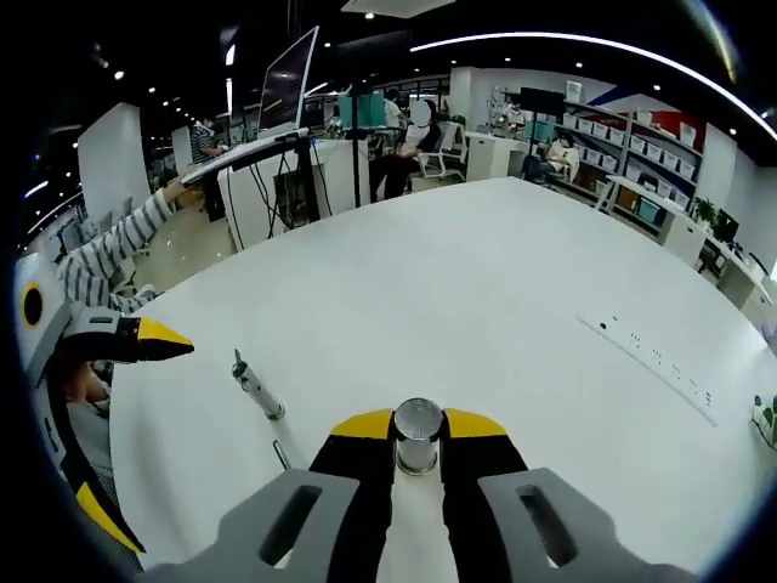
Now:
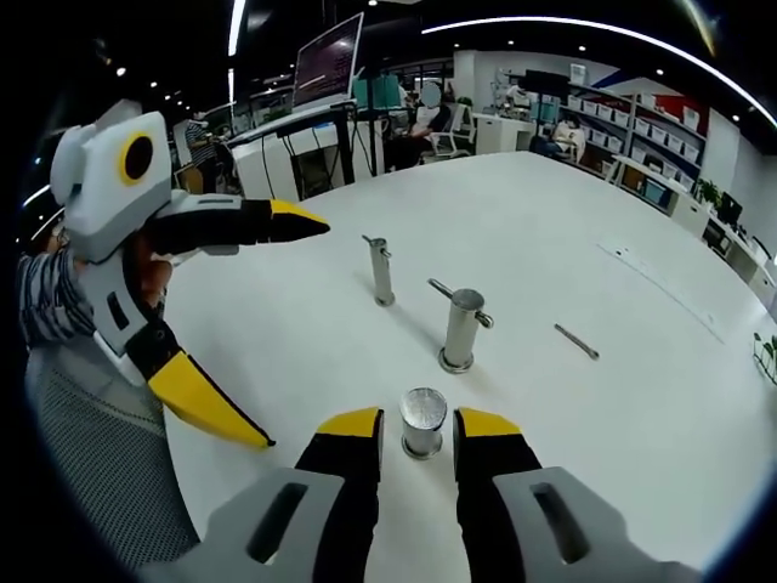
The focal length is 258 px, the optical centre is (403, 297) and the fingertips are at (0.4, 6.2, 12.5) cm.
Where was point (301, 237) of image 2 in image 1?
[172, 356]
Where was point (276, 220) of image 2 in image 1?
[144, 344]
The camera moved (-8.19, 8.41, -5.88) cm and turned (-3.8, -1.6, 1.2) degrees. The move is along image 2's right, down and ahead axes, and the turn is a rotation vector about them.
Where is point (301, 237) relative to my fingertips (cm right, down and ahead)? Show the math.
Match in image 1: (172, 356)
Lens distortion: too large to triangulate
Depth ≈ 18.1 cm
Right of the camera ≈ -7.7 cm
Down from the camera ≈ -4.5 cm
Offset = (right, down, depth) − fingertips = (-7.7, -4.5, 18.1) − (0.4, 6.2, 12.5) = (-8.1, -10.7, 5.6) cm
If I closed now, would that point be between the fingertips? no
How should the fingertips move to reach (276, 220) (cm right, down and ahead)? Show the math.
Match in image 1: (144, 344)
Lens distortion: too large to triangulate
Depth ≈ 16.0 cm
Right of the camera ≈ -8.9 cm
Down from the camera ≈ -5.4 cm
Offset = (right, down, depth) − fingertips = (-8.9, -5.4, 16.0) − (0.4, 6.2, 12.5) = (-9.3, -11.6, 3.5) cm
If I closed now, would that point be between the fingertips? no
